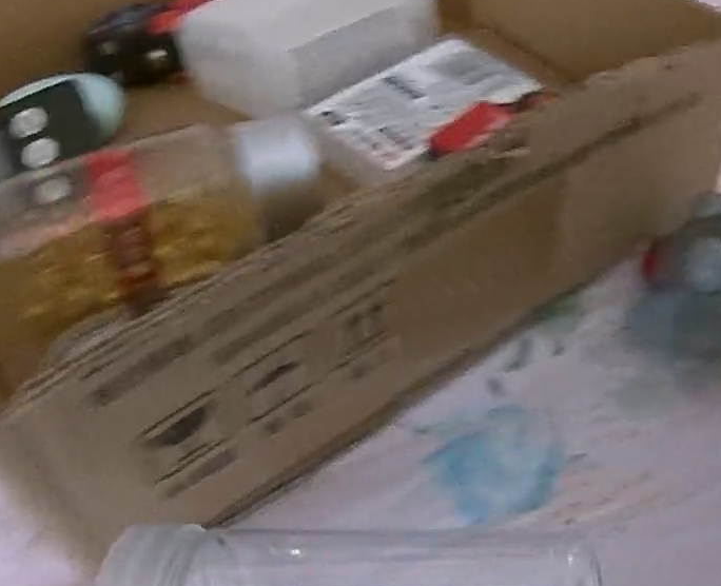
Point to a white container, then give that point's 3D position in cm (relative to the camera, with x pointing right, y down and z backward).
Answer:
[312, 24], at (-1.6, -9.7, -27.1)

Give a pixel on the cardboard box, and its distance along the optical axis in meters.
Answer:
(269, 394), 0.173 meters

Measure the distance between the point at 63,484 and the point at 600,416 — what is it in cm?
14.4

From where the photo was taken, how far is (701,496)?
7.61 inches

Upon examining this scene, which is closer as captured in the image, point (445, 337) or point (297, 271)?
point (297, 271)

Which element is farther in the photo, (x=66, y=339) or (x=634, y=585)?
(x=66, y=339)

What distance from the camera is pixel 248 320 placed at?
0.154 m

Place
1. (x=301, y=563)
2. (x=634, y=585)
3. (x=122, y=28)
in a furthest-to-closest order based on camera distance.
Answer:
(x=122, y=28)
(x=634, y=585)
(x=301, y=563)

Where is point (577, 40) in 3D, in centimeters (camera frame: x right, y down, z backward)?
(8.4, -10.2, -29.1)

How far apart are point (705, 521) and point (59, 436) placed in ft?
0.526

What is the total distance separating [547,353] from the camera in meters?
0.229

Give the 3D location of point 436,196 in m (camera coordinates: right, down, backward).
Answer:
(0.016, -0.021, -0.170)

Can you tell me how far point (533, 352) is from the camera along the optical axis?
229 mm

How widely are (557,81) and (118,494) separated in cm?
23.7

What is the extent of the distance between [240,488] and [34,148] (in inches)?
5.95

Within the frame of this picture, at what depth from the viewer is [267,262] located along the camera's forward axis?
14.9cm

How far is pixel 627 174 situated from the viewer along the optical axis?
216mm

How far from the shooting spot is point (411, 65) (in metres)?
0.291

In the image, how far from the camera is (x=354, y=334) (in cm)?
18.1
